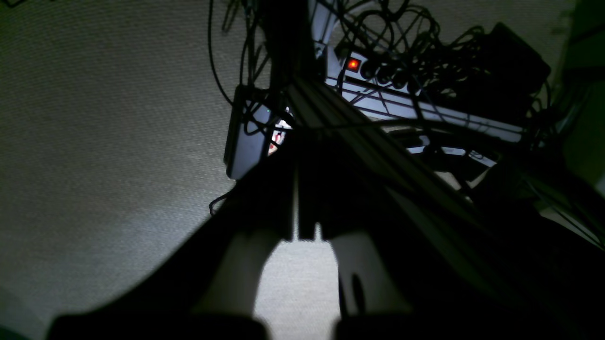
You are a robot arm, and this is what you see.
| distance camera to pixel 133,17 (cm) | 47.7 |
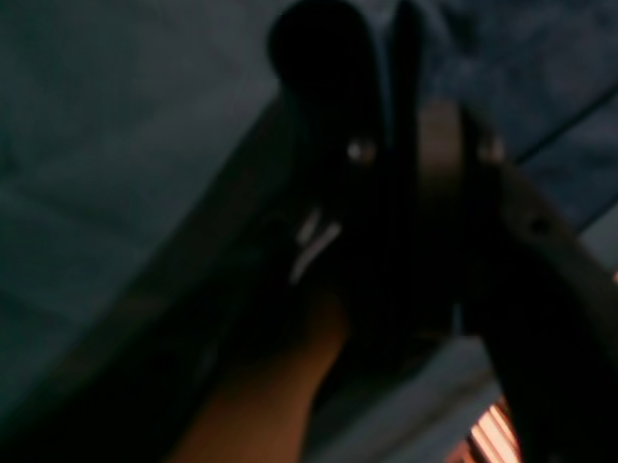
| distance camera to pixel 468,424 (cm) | 24.5 |
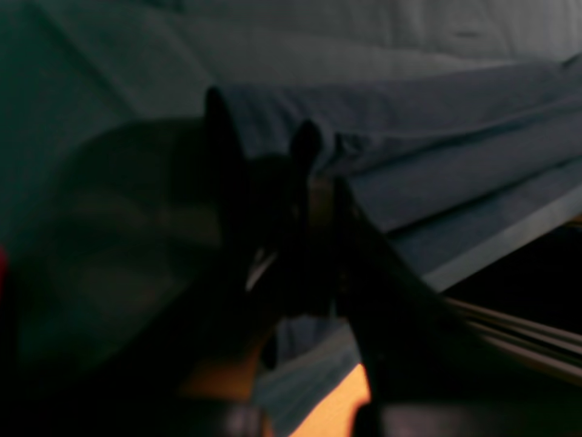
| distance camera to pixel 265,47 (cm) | 15.0 |
